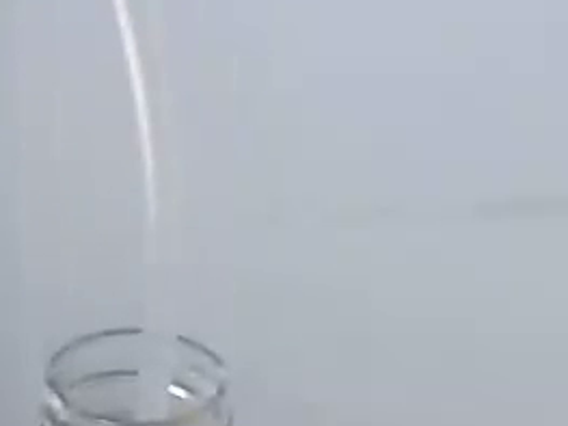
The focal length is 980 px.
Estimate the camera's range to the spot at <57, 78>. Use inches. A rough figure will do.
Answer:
about 45 inches
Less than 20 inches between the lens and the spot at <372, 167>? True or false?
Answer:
false
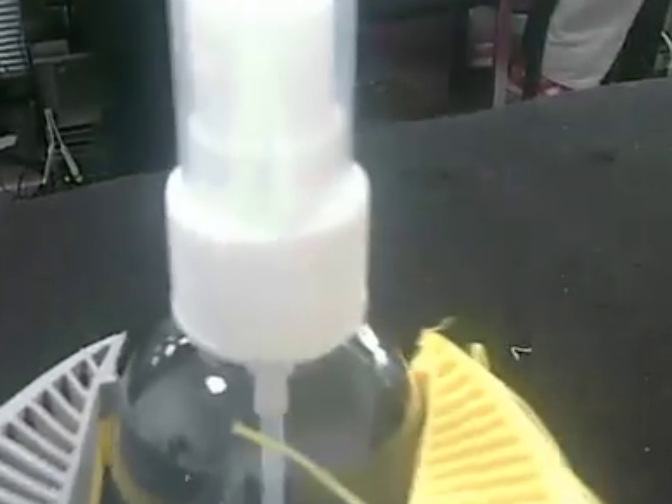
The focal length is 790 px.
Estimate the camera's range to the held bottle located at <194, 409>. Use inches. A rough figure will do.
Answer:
about 4 inches
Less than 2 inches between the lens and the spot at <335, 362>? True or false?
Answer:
false
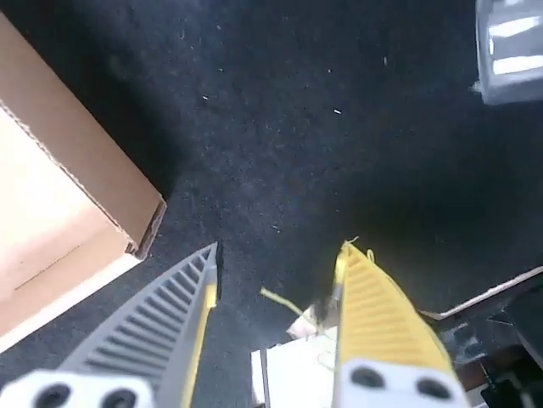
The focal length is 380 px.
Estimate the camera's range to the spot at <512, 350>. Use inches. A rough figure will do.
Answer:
about 9 inches
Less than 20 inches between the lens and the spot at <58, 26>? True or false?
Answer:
true
